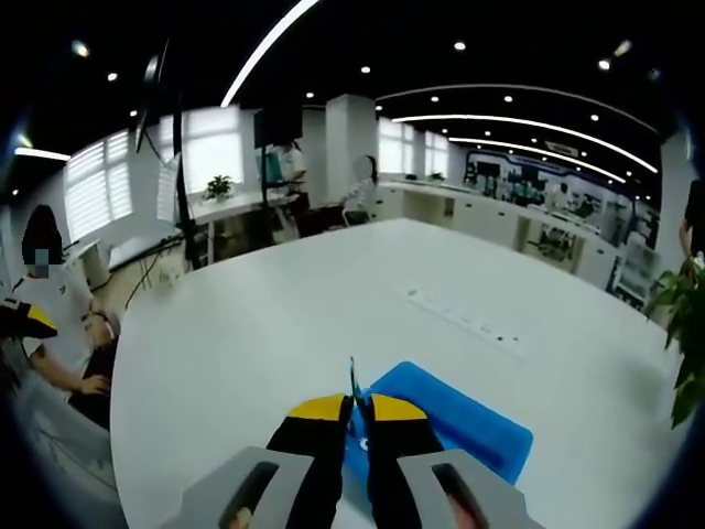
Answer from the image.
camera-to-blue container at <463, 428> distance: 19 cm.
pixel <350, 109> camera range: 316 cm.
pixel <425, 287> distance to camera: 49 cm.
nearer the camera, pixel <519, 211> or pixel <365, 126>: Pixel <519, 211>.
